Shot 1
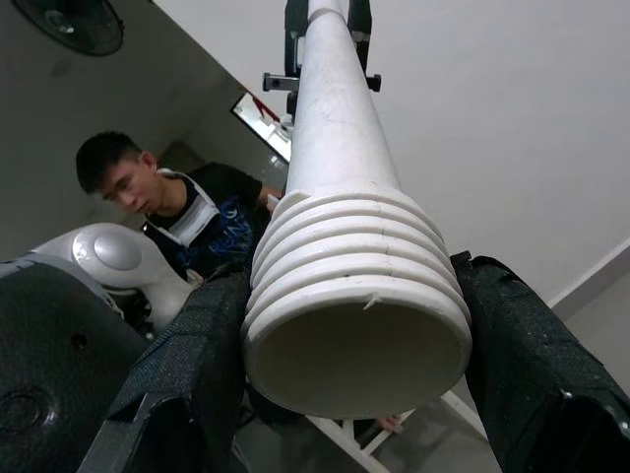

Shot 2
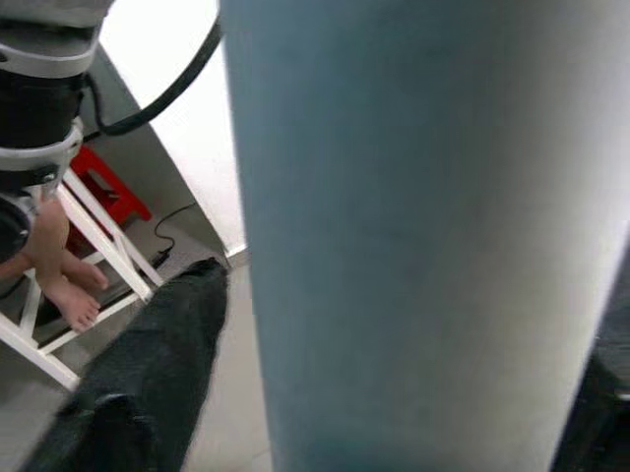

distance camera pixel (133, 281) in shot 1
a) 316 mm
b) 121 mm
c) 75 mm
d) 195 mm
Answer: a)
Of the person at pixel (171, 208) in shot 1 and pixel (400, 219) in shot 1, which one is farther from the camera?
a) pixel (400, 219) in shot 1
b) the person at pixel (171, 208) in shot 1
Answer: b)
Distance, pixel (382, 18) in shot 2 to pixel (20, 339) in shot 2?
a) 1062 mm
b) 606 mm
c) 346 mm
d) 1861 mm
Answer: a)
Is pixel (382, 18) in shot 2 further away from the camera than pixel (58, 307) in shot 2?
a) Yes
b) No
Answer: b)
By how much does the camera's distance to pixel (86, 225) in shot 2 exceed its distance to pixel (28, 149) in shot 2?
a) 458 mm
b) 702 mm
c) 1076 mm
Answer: b)
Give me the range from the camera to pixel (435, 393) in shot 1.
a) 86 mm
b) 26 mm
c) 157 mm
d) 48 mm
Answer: a)
